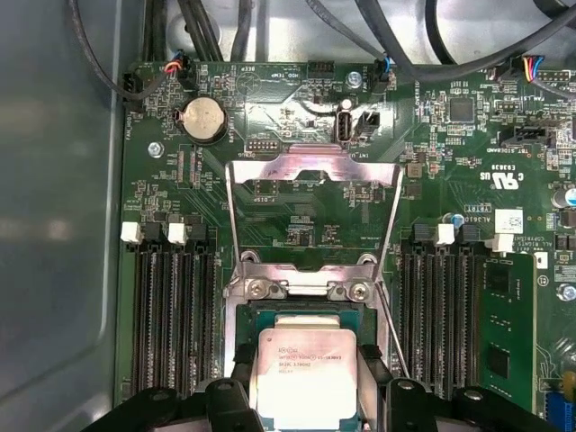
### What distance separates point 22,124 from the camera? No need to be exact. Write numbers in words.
one hundred twelve millimetres

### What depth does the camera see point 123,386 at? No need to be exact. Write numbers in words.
one hundred sixty-six millimetres

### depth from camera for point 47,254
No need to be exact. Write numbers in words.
one hundred twenty-five millimetres

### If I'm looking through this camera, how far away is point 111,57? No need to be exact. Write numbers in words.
one hundred sixty-three millimetres

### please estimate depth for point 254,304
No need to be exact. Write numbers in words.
one hundred sixty-one millimetres

